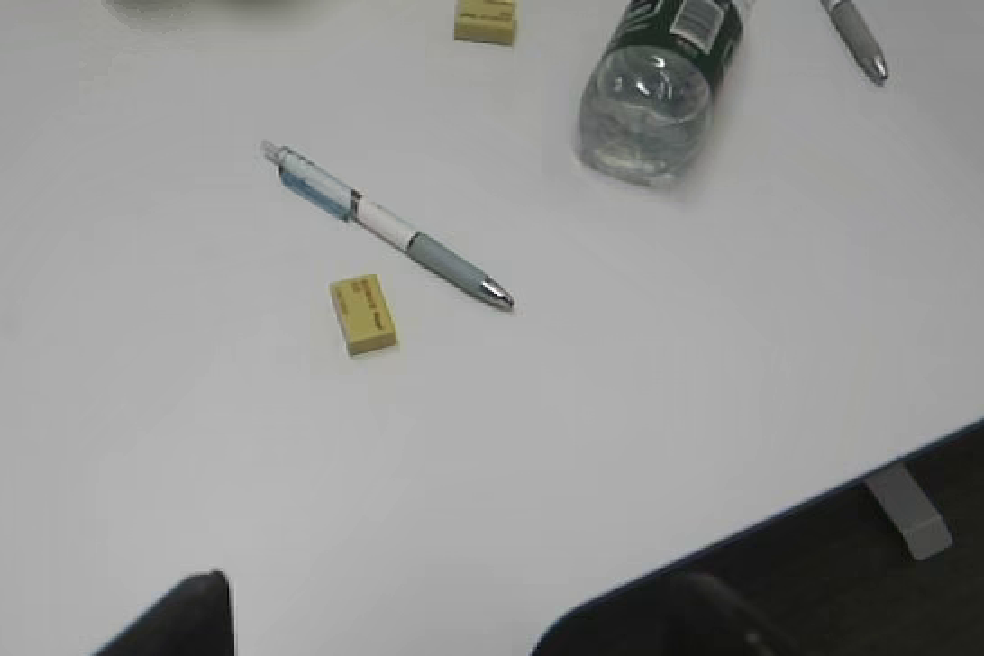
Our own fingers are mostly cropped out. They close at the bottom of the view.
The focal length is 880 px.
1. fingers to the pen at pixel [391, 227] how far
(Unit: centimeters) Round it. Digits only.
31
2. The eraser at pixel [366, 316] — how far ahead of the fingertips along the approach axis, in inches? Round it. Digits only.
10
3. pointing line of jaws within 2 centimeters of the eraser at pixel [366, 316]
No
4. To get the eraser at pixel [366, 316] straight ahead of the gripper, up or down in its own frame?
down
